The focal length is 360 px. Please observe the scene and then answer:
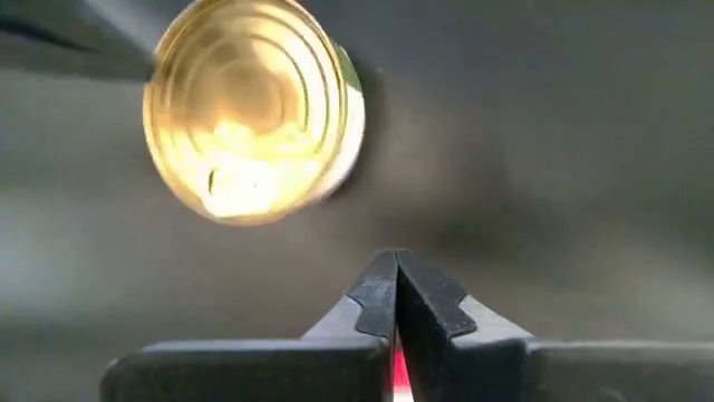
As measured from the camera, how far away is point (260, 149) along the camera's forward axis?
134mm

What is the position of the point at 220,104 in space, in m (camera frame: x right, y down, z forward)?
(-0.053, -0.037, 0.136)

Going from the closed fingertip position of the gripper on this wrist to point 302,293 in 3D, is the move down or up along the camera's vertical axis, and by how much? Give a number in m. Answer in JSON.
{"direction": "down", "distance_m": 0.026}

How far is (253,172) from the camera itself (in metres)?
0.135

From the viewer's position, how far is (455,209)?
15.5cm

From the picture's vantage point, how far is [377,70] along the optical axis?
157 mm

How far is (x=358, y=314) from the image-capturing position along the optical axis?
2.58 inches

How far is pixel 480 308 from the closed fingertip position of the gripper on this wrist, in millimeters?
43

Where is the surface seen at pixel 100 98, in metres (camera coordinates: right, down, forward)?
(-0.146, -0.058, 0.200)

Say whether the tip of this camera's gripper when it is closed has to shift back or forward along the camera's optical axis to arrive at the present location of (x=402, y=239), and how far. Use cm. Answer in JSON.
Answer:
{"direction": "forward", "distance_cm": 5.3}

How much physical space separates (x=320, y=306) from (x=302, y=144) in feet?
0.280

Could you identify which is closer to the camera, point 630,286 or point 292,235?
point 630,286

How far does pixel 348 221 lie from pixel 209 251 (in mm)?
80

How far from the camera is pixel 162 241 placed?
0.199m

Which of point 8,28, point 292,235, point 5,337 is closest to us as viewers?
point 8,28

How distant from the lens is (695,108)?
5.06 inches

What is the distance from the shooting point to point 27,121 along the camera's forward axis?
0.217 metres

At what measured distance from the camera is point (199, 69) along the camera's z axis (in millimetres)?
136

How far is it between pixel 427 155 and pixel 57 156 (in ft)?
0.716

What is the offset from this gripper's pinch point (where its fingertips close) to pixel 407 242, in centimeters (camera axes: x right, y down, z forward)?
(1.0, 0.0, 5.3)

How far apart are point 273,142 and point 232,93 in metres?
0.025

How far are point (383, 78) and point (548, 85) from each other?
6.6cm

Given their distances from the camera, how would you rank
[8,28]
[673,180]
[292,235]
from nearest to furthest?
[8,28] < [673,180] < [292,235]

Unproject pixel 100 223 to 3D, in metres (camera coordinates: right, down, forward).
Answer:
(-0.152, 0.013, 0.210)

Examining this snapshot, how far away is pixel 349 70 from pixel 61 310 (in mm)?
237

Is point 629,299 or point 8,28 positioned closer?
point 8,28

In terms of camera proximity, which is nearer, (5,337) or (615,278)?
(615,278)
